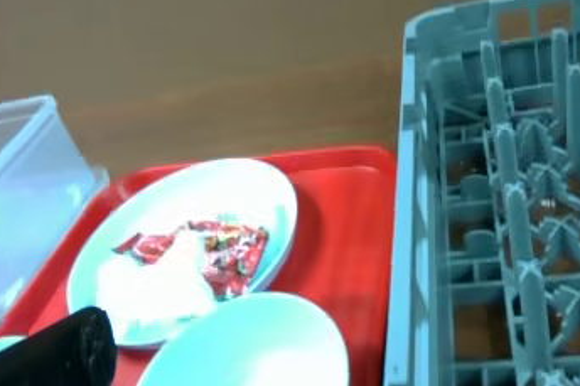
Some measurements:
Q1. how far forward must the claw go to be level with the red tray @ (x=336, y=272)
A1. approx. 0.240 meters

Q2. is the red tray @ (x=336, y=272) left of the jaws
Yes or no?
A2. yes

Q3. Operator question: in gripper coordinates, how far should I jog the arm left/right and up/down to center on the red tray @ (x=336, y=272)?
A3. left: 0.028 meters / down: 0.178 meters

